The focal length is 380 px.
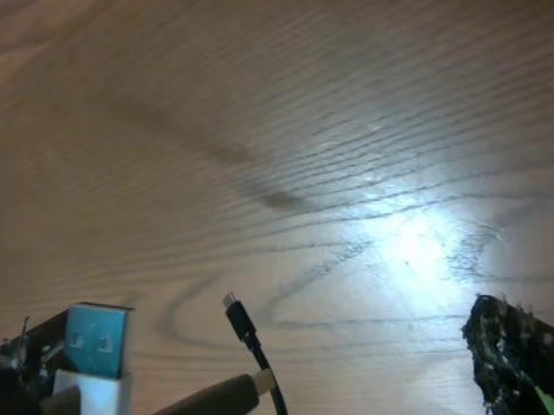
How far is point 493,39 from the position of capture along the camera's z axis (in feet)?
0.52

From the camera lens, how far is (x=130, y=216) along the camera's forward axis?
0.27 metres

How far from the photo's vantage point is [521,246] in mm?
196

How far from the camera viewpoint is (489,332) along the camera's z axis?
85 mm

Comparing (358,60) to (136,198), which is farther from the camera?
(136,198)

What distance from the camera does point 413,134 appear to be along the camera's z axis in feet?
0.61

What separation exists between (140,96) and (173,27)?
46 millimetres

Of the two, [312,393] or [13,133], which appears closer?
[13,133]

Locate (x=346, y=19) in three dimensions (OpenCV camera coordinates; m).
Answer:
(0.032, -0.086, 0.170)

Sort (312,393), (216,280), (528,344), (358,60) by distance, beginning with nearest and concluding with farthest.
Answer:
(528,344)
(358,60)
(216,280)
(312,393)

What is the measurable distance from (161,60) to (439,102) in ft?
0.48

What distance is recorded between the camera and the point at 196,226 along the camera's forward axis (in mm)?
252

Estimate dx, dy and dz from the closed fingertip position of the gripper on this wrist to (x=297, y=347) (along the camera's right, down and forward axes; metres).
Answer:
(0.017, 0.070, 0.185)

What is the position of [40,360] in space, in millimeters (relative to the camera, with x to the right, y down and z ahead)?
(-47, 31, 74)

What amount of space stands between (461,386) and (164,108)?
263mm

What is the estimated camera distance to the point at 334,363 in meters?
0.28

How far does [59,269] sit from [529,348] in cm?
34.4

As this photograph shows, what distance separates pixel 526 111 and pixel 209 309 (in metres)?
0.24

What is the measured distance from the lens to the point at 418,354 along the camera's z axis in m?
0.25

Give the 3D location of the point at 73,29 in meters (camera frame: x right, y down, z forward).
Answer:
(-0.117, -0.103, 0.210)

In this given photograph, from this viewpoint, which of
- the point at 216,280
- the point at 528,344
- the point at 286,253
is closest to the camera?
the point at 528,344

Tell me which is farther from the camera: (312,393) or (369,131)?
(312,393)

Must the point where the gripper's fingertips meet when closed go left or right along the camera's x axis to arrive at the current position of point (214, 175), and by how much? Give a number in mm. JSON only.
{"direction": "left", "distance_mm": 36}

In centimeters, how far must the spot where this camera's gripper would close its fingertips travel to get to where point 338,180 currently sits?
12.9

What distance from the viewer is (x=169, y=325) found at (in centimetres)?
31.3

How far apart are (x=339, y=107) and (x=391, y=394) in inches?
8.39

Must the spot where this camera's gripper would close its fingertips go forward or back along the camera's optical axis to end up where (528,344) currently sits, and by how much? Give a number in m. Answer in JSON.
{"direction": "back", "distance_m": 0.022}
